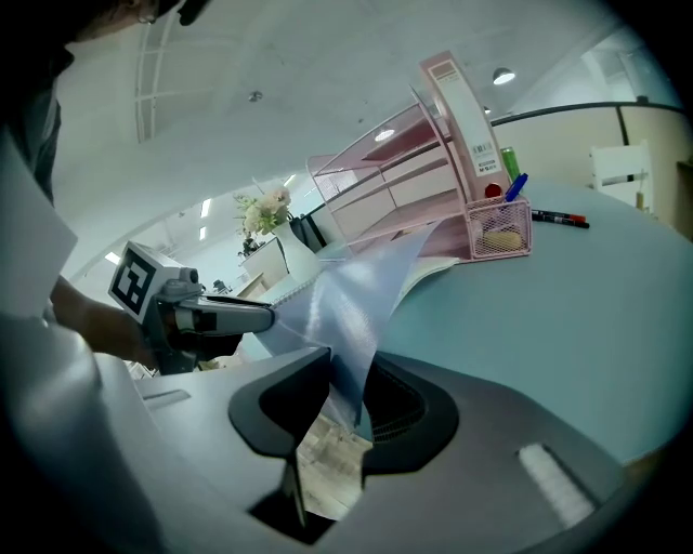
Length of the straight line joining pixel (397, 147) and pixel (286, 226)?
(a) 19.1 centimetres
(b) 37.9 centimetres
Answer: (b) 37.9 centimetres
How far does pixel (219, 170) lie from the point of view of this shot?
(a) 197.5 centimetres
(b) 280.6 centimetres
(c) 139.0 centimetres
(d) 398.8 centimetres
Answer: (a) 197.5 centimetres
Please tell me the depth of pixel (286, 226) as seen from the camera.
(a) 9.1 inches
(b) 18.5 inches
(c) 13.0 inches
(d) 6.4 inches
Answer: (b) 18.5 inches
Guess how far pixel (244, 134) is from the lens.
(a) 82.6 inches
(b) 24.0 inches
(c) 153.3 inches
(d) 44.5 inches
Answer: (a) 82.6 inches
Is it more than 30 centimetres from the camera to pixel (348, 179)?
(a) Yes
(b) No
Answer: (a) Yes
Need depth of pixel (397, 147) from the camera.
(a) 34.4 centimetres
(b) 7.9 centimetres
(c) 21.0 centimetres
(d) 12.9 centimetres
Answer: (a) 34.4 centimetres
